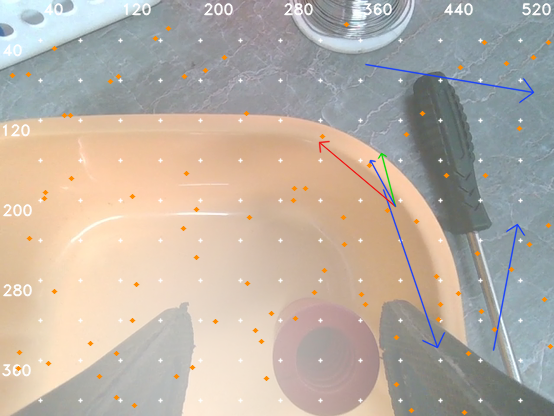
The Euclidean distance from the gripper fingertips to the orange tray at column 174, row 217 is eight centimetres.
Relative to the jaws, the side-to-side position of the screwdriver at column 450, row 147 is seven centimetres right.
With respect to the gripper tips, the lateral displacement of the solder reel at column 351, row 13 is three centimetres right.
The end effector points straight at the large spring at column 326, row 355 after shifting two centimetres right and two centimetres down.
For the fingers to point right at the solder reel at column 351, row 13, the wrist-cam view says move up.
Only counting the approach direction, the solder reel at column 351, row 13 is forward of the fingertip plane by eleven centimetres.
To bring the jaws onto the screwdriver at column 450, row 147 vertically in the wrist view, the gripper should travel three centimetres up.
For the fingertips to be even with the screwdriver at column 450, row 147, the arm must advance seven centimetres.
